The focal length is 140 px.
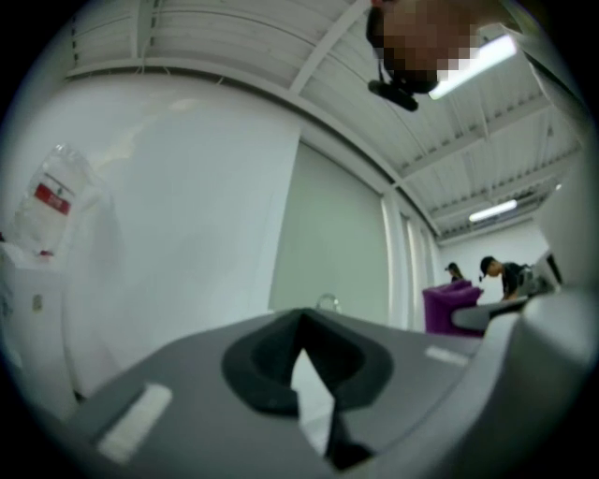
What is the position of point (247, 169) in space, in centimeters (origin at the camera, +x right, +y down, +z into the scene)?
(-32.1, -42.3, 77.8)

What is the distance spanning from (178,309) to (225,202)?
54.3 cm

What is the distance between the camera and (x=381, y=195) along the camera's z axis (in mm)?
2006

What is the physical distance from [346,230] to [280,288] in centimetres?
84.9

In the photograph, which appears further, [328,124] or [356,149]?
[356,149]

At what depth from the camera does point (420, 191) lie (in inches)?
82.41

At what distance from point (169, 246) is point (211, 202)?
0.288 metres

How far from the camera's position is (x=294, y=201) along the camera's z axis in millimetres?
1092

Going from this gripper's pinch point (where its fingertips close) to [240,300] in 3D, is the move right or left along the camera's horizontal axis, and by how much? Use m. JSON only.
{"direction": "left", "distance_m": 0.285}

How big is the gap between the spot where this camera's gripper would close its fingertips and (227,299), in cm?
60.1

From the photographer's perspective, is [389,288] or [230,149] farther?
[389,288]

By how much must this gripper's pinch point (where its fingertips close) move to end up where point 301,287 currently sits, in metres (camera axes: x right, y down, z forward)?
(0.003, 0.283, 0.825)

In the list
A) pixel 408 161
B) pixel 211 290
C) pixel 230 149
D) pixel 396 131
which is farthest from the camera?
pixel 408 161

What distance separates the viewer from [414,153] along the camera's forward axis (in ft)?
4.897

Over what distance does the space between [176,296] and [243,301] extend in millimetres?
298

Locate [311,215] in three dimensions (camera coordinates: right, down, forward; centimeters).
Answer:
(9.0, -19.2, 114.4)

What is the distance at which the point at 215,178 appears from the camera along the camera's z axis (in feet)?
2.171

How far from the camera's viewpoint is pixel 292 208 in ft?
3.499

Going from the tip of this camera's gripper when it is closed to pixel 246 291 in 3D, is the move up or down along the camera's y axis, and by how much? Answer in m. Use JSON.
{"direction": "down", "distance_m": 0.196}

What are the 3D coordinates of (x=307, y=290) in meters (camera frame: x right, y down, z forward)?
(0.051, 0.363, 0.952)

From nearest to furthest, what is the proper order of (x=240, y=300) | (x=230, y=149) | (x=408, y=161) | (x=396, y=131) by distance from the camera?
(x=240, y=300) < (x=230, y=149) < (x=396, y=131) < (x=408, y=161)

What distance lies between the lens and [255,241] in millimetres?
703

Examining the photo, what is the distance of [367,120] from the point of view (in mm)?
1257

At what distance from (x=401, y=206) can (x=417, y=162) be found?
2.714 feet

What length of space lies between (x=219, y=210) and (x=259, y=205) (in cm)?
22.0

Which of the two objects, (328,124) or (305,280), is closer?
(305,280)

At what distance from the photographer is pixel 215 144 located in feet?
2.295
